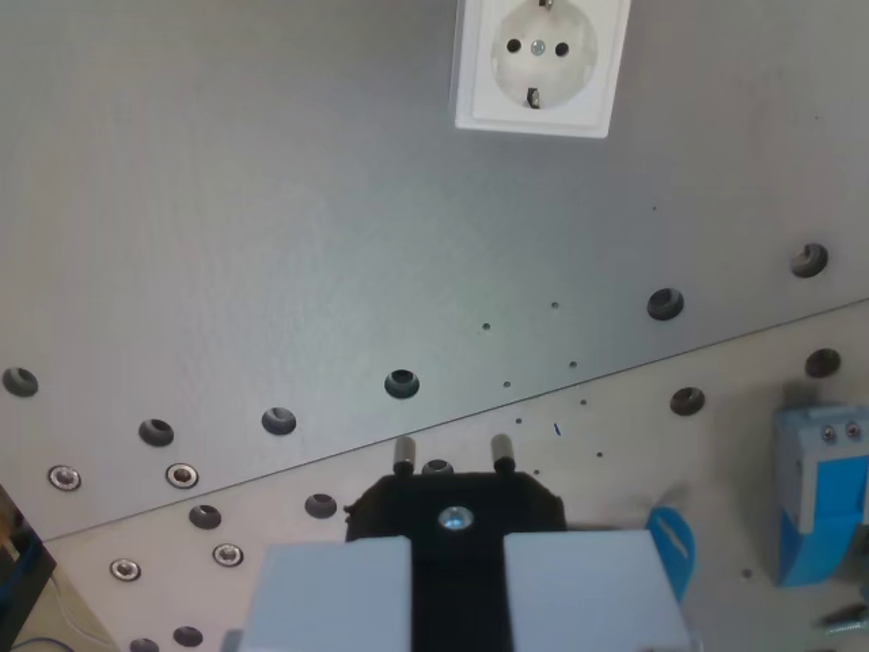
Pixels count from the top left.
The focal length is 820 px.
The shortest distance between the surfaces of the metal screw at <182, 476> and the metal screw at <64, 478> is 4.8 cm.
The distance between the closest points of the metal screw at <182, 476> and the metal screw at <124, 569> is 6.5 cm.
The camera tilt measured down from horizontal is 64°.
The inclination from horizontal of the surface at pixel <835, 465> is 4°.
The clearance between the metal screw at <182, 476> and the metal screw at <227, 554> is 4.4 cm.
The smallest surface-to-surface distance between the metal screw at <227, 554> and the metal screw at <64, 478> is 8.3 cm.
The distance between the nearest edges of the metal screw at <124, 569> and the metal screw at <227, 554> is 4.5 cm.
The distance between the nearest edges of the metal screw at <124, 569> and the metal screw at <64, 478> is 5.4 cm.
